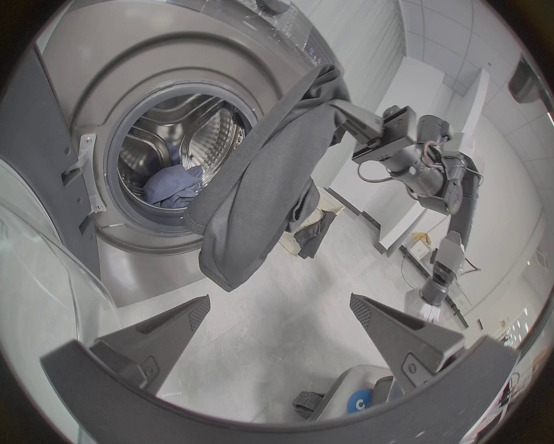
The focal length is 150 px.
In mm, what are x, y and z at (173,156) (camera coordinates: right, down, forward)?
(-352, -221, 421)

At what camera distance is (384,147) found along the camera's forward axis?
0.516ft

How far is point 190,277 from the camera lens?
0.477 m

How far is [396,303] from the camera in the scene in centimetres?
99.4

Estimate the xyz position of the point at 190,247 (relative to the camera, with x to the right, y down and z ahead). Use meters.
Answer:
(-0.240, 0.071, 0.377)

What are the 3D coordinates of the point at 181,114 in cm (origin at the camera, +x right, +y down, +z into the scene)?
(-29.2, -33.1, 35.0)

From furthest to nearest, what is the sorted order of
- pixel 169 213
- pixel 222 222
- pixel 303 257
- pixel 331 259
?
pixel 331 259, pixel 303 257, pixel 169 213, pixel 222 222

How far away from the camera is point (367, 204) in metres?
2.296

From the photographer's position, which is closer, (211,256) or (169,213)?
(211,256)

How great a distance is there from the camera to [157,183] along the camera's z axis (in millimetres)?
376

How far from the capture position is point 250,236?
0.638 ft

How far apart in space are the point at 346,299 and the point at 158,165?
44.87 inches

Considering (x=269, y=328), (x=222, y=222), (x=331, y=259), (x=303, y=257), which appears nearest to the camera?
(x=222, y=222)

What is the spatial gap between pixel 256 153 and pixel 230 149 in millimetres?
507

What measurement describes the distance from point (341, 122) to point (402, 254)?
2855 mm

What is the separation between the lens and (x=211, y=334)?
1.351 feet

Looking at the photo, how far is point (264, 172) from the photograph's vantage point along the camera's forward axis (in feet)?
0.567

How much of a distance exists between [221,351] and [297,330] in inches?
12.83

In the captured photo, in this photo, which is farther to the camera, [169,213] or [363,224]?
[363,224]

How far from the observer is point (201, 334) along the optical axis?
39.7 cm

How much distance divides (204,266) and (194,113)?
0.471 meters

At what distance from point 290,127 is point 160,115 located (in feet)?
1.439

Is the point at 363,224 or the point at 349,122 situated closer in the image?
the point at 349,122
